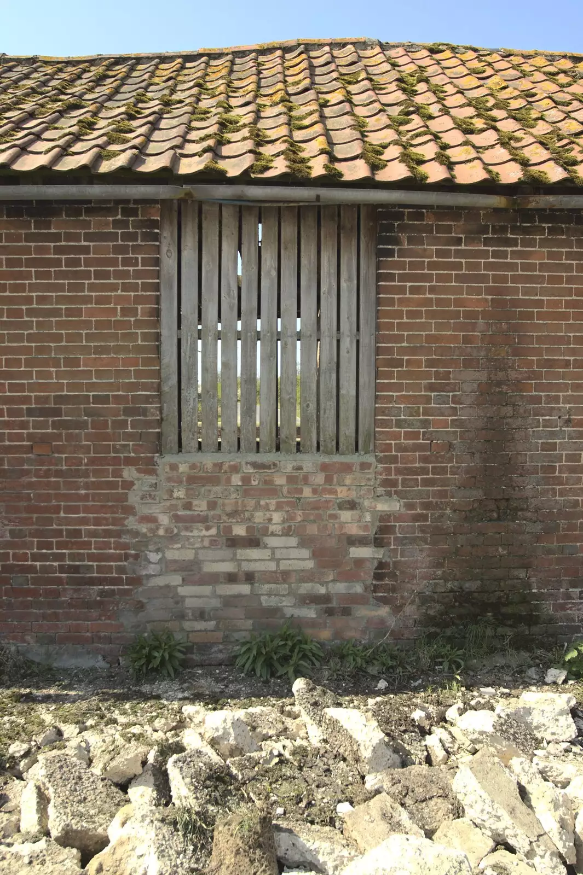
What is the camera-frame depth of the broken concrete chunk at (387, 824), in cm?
267.2
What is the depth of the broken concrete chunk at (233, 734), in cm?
332.8
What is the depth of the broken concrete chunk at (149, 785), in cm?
288.7
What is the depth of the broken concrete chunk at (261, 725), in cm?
361.1
